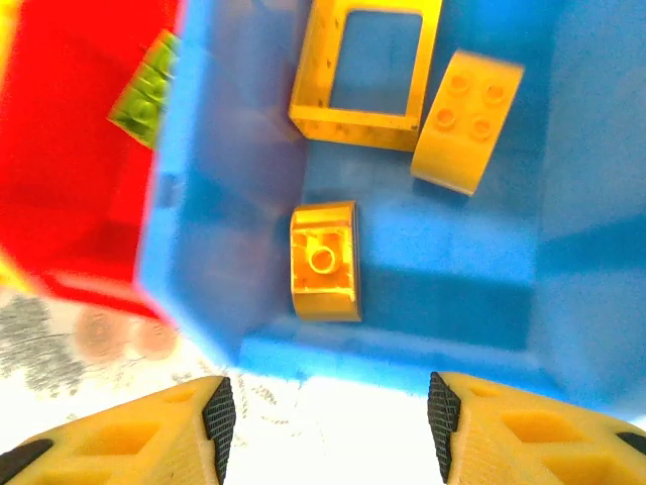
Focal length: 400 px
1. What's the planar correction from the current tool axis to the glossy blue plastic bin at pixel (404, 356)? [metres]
In the gripper frame, pointing the fingers straight at the glossy blue plastic bin at pixel (404, 356) calls for a shift of 0.032 metres to the right and 0.041 metres down.
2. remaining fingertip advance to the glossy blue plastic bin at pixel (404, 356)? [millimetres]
The glossy blue plastic bin at pixel (404, 356): 60 millimetres.
